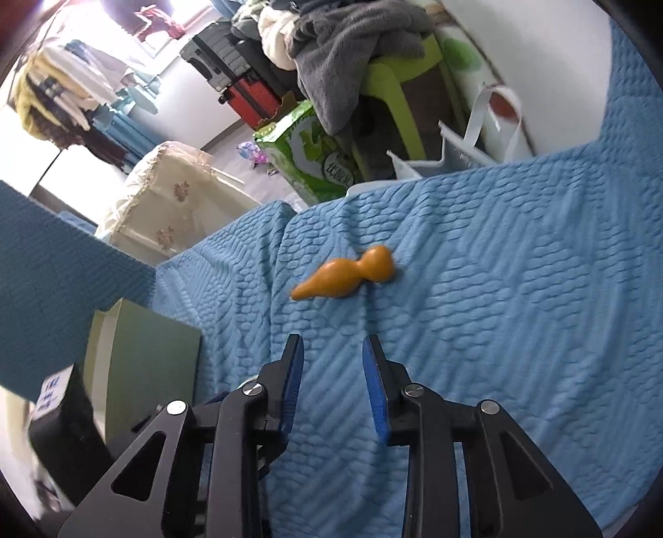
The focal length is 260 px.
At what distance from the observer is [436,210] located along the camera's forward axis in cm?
19.7

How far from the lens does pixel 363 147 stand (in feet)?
2.086

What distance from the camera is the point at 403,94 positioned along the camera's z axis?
0.373 meters

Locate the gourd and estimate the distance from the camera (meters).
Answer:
(343, 274), 0.189 meters

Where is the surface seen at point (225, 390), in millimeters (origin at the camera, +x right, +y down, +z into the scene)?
(-103, 114, 219)

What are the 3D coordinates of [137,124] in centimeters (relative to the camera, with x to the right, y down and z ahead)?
(-175.1, -138.3, 150.6)

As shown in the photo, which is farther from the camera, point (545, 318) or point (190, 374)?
point (190, 374)

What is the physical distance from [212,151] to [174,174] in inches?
64.65

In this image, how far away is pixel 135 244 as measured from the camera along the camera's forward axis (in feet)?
1.468

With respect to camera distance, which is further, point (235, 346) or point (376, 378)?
point (235, 346)

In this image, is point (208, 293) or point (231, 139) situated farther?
point (231, 139)

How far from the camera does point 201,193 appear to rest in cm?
66.5

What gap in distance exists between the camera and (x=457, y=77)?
0.389 m

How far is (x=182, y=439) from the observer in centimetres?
5.0

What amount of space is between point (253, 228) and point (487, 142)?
461 millimetres

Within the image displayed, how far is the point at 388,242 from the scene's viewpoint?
20.7 cm

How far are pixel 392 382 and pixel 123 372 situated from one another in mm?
251

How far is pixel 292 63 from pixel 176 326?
1.030m
